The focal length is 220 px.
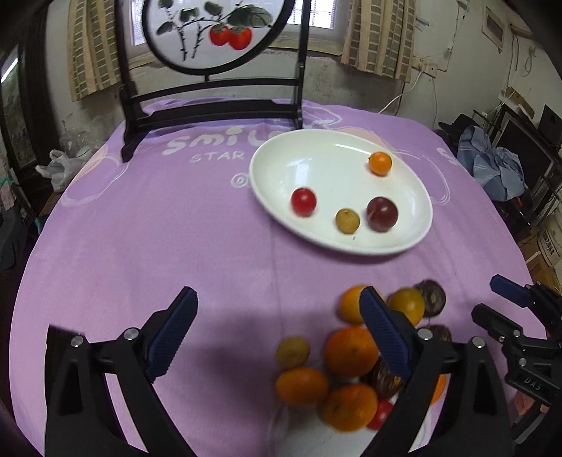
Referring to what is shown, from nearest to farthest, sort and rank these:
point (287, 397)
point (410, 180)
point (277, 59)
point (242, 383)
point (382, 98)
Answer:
1. point (287, 397)
2. point (242, 383)
3. point (410, 180)
4. point (277, 59)
5. point (382, 98)

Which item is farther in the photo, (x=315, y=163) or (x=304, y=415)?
(x=315, y=163)

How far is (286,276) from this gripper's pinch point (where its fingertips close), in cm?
7.8

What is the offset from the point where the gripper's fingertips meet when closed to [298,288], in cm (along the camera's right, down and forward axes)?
(2.0, 2.0, 7.0)

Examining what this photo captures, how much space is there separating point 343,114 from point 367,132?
9.8 cm

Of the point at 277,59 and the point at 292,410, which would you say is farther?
the point at 277,59

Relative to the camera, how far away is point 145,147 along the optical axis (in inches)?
14.02

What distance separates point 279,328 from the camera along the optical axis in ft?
0.57

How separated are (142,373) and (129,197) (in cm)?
29.5

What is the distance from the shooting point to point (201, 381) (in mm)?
140

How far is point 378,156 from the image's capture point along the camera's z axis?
0.29 metres

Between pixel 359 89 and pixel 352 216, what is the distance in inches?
39.10

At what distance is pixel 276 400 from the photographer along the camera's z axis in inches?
5.32

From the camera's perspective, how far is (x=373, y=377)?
0.13 meters

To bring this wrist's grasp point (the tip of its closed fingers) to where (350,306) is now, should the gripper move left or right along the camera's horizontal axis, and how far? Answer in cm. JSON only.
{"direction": "right", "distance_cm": 6.1}

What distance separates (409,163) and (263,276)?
346 millimetres

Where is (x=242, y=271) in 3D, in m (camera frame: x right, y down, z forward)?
(-0.035, 0.040, 0.208)

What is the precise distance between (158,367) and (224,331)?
114mm

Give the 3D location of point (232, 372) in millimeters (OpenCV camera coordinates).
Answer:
(-37, 117, 148)

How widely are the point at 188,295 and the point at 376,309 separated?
93 millimetres

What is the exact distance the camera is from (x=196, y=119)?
14.45 inches

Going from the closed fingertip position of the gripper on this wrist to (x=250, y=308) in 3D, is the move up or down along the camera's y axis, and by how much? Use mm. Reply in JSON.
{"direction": "down", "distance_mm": 35}

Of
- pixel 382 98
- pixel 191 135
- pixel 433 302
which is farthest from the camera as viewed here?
pixel 382 98

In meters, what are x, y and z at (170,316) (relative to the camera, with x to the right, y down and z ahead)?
(-0.047, 0.037, 0.081)

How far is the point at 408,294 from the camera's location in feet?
0.55

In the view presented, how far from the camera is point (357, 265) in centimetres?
21.9
